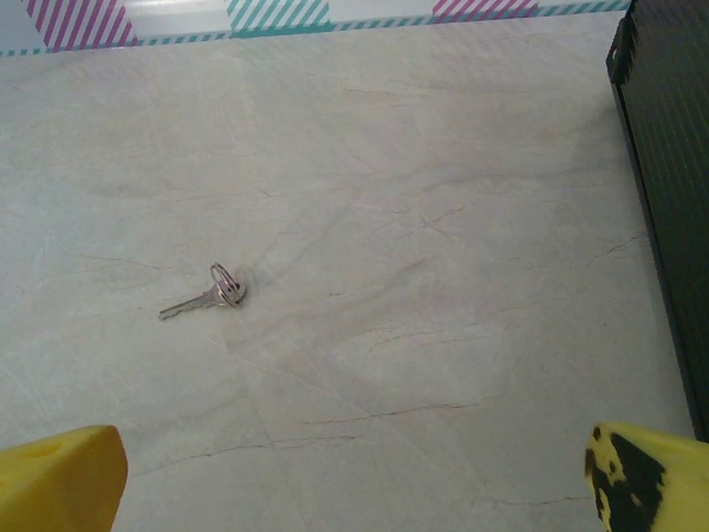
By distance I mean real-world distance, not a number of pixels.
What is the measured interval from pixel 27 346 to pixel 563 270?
0.771 ft

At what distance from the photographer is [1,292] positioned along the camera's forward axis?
0.716 feet

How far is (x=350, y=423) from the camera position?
16.6cm

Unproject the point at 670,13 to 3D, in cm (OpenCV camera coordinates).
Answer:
(13.3, -10.6, 19.8)

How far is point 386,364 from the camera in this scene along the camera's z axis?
0.590 feet

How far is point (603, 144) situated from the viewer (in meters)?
0.26

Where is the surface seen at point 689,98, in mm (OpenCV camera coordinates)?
(123, -61, 172)

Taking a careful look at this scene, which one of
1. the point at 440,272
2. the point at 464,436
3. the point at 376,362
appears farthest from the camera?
the point at 440,272

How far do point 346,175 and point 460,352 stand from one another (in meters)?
0.12

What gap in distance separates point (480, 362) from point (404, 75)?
221 millimetres

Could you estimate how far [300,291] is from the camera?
0.21m

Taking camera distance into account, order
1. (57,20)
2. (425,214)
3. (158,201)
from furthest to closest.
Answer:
1. (57,20)
2. (158,201)
3. (425,214)

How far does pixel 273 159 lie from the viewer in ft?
0.88

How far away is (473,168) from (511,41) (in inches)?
5.90

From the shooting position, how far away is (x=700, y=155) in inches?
6.29

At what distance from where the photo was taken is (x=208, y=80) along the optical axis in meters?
0.34

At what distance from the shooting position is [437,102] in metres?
0.30

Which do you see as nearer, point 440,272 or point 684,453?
point 684,453

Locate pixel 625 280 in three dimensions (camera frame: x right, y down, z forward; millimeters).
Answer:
(115, 6, 197)

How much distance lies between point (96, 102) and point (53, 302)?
7.25 inches

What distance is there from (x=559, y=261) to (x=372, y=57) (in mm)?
216

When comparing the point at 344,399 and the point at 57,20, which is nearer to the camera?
the point at 344,399

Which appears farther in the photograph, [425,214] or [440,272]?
[425,214]
